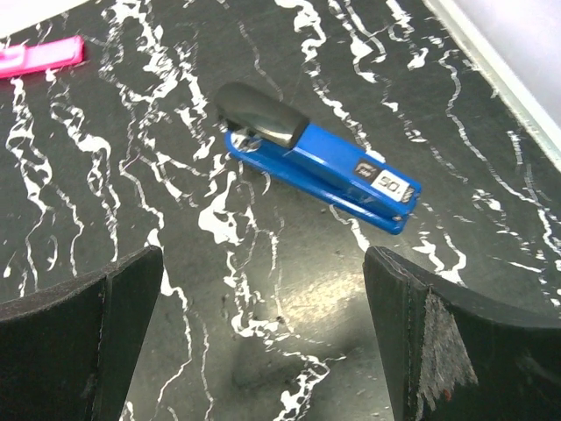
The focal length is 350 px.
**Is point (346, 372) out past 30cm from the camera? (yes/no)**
no

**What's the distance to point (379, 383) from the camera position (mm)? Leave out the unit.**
210

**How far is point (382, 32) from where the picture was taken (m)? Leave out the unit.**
0.294

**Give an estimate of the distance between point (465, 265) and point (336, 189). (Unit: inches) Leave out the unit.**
3.9

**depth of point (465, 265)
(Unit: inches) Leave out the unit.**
8.9

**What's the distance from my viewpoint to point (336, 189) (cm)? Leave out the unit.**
24.2

